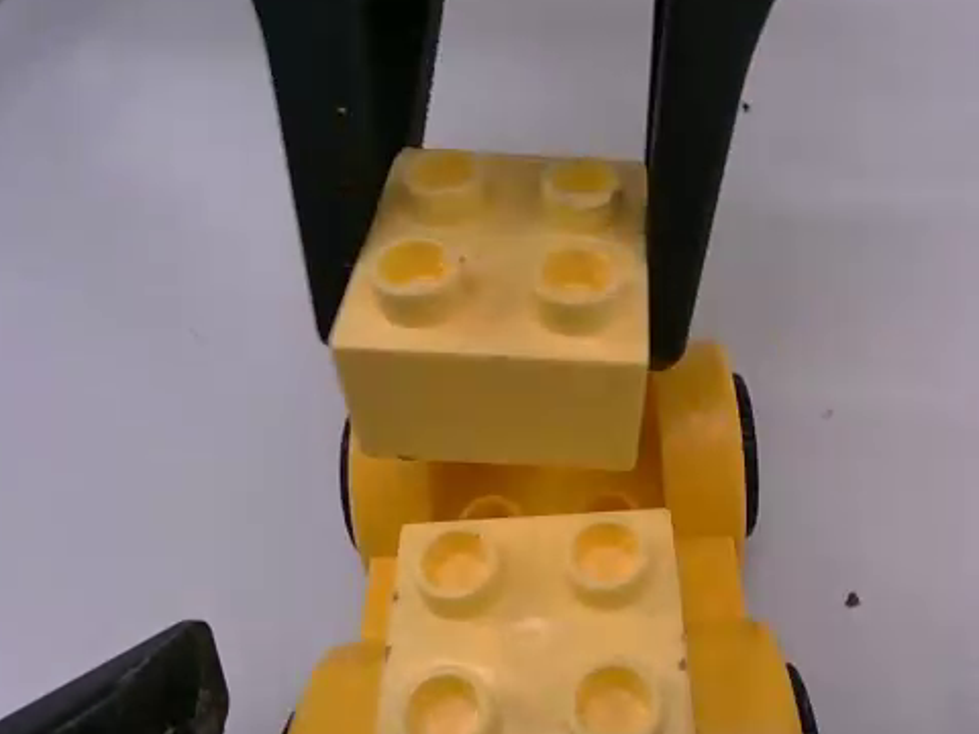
Question: Measured side to side, is the block located at 490,335 larger than 0.02 m? Return a boolean.
Answer: true

Question: Say the depth of the block located at 490,335. (Unit: metres) Number only.
Answer: 0.080

